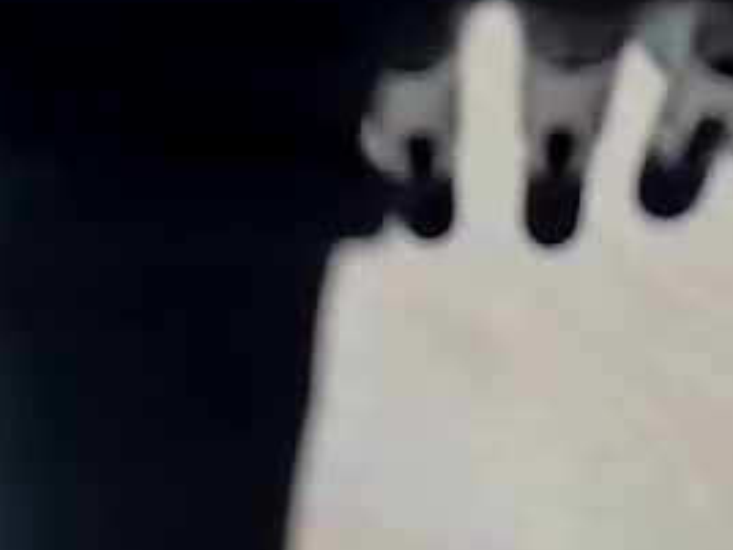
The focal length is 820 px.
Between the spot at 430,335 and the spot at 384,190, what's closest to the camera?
the spot at 384,190

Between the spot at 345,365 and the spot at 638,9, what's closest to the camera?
the spot at 638,9

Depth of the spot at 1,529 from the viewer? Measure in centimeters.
It's about 10.0 centimeters away.

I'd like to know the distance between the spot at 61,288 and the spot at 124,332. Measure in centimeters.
My estimate is 0.8 centimeters.

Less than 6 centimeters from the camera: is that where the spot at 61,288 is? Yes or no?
No.

